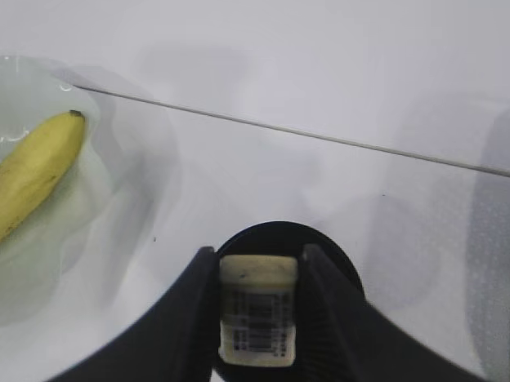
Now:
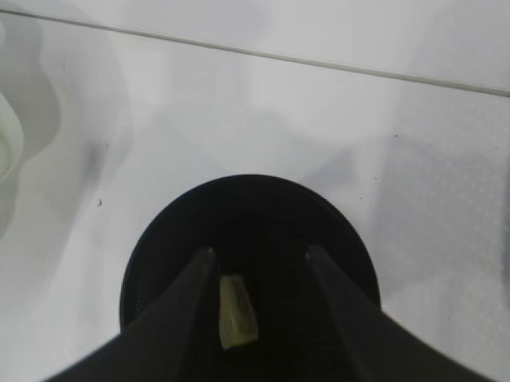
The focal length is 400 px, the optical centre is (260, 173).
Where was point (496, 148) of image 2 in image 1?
[460, 208]
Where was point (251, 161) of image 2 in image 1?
[272, 210]
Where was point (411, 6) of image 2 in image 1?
[396, 97]
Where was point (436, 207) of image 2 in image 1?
[414, 252]
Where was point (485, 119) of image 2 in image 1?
[452, 185]
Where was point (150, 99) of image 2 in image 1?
[196, 160]
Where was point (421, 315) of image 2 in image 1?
hidden
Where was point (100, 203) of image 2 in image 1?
[155, 240]
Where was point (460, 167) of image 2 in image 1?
[433, 222]
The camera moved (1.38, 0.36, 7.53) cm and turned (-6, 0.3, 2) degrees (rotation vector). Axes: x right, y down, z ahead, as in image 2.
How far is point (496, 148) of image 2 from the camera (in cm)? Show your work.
Match in image 1: (460, 208)
Lens distortion: small
With the camera's turn undone = (460, 208) rotated by (6, -0.3, -2) degrees = (457, 159)
Disparity in x = 457 - 496 = -39 px
Pixels from centre = 457 - 260 = 197 px
Depth = (focal length × move right - pixels from centre × move ahead) / disparity = (400 × 1.38 - 197 × 7.53) / (-39) = (552 - 1483.41) / (-39) = -931.41 / (-39) = 23.9 cm
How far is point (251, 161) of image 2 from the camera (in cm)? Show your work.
Match in image 1: (272, 210)
Lens distortion: small
With the camera's turn undone = (272, 210) rotated by (6, -0.3, -2) degrees = (270, 168)
Disparity in x = 270 - 251 = 19 px
Pixels from centre = 270 - 260 = 10 px
Depth = (focal length × move right - pixels from centre × move ahead) / disparity = (400 × 1.38 - 10 × 7.53) / 19 = (552 - 75.3) / 19 = 476.7 / 19 = 25.1 cm
